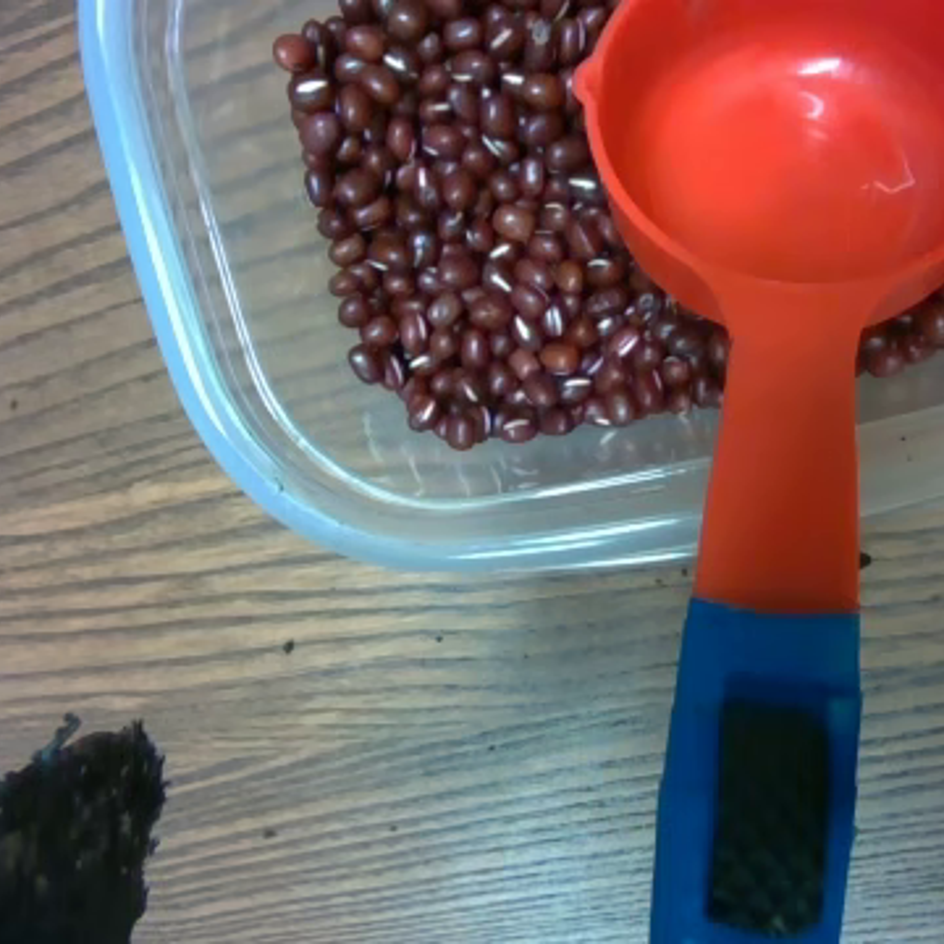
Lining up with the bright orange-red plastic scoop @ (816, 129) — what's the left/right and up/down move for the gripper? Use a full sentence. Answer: Lining up the fingers on the bright orange-red plastic scoop @ (816, 129) means moving them 3.8 cm to the right and 6.4 cm up.
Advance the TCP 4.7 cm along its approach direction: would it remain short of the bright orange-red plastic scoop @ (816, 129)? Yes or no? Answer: yes
